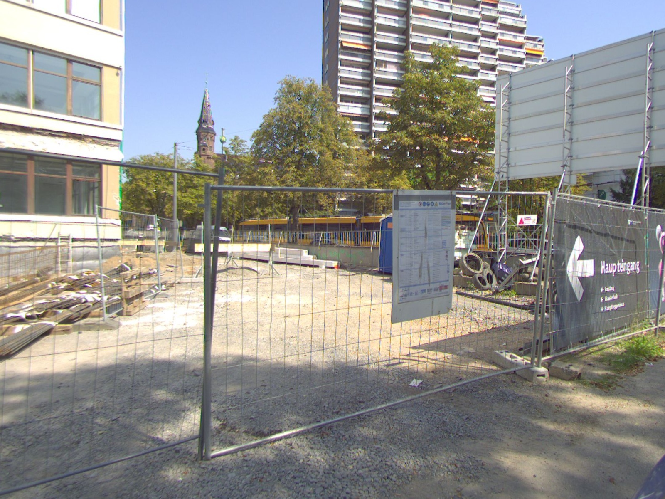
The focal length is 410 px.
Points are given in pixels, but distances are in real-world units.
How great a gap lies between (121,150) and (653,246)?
68.4 ft

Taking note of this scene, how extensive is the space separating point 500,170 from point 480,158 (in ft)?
21.7

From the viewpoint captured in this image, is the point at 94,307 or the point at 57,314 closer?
the point at 57,314

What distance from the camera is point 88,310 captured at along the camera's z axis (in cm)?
776

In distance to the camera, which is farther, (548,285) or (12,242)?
(12,242)

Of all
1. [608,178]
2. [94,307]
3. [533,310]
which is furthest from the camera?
[608,178]

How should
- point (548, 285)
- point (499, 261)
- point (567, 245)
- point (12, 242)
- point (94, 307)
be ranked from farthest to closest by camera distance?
point (12, 242) > point (499, 261) > point (94, 307) > point (567, 245) > point (548, 285)

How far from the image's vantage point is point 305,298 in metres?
10.0

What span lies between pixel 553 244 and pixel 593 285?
1.17 metres

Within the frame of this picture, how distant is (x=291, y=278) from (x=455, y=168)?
11.7 meters

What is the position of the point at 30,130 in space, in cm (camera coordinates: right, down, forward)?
(-1255, -477, 1771)

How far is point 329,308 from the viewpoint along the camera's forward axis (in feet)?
28.7

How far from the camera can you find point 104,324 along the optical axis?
6.88 meters

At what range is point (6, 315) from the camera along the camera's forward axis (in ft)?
22.9

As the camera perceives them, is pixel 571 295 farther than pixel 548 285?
Yes

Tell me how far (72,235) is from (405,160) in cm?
1557

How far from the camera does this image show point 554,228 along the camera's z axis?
4.35 m

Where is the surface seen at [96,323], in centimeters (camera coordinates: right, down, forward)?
(-380, 115, 686)

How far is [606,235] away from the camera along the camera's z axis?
18.2 ft

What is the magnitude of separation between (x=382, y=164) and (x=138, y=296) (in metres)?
15.0

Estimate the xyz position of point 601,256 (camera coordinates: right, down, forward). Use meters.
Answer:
(3.59, 0.09, 5.35)

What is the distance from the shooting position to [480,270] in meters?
11.8

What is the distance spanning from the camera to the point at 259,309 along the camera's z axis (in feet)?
28.4
